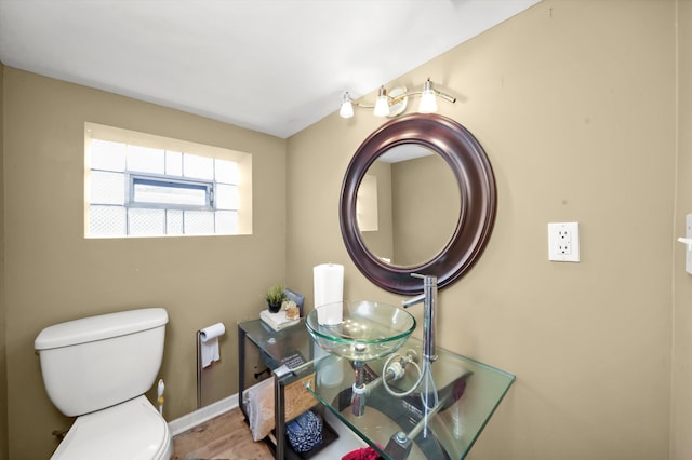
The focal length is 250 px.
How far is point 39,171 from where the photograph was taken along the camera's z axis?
1256 millimetres

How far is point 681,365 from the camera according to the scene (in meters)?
0.63

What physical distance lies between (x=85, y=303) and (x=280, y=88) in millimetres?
1616

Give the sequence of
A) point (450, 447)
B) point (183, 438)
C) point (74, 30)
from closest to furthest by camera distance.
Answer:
point (450, 447)
point (74, 30)
point (183, 438)

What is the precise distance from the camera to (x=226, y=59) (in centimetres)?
116

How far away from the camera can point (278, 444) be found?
3.62 feet

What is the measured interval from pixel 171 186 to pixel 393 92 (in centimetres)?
158

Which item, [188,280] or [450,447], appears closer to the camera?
[450,447]

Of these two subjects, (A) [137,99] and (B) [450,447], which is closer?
(B) [450,447]

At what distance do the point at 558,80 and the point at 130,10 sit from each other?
1.53m

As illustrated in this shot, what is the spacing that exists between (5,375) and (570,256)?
249 centimetres

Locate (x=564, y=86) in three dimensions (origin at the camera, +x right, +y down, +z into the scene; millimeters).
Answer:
(721, -472, 814)

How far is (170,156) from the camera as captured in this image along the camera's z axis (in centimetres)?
175

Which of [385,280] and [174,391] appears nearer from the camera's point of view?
[385,280]

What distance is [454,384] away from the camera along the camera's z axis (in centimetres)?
95

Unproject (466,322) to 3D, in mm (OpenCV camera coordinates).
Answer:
(511, 392, 1049)

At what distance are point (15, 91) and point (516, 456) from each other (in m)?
2.73

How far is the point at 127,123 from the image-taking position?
146cm

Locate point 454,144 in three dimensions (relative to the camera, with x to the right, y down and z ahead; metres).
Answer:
(0.46, -0.37, 1.06)

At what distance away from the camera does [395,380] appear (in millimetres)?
1016

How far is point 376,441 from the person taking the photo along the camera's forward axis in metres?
0.71

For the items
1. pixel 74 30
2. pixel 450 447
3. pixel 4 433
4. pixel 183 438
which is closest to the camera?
pixel 450 447

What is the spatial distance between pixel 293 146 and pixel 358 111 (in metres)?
0.76
